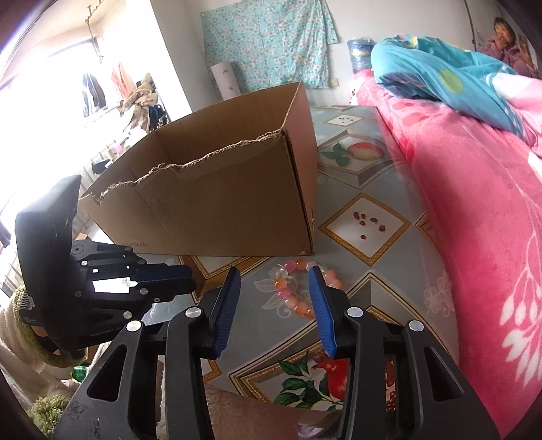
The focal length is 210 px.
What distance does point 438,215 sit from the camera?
0.175 m

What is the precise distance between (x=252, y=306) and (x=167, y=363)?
0.113 metres

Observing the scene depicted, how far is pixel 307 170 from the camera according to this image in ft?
0.535

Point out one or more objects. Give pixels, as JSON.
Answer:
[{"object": "bead bracelet", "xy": [298, 288]}]

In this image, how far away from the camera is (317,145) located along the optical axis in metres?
0.321

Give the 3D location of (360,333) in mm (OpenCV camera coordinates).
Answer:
(31, 41, 64)

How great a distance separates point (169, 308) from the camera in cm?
17.4

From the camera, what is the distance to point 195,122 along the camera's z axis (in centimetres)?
31.6

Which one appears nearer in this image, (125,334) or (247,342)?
(125,334)

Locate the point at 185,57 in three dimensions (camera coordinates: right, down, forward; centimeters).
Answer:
(-85.4, -154.6, 134.7)

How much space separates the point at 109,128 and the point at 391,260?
119.67 inches

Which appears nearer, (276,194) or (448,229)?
(276,194)

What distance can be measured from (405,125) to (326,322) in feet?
1.169

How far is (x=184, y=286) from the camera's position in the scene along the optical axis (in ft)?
0.529

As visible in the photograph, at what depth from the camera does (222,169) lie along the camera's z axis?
4.92 inches

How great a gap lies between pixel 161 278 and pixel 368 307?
0.537 ft

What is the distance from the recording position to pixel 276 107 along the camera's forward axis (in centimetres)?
28.1

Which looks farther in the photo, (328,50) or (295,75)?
(295,75)
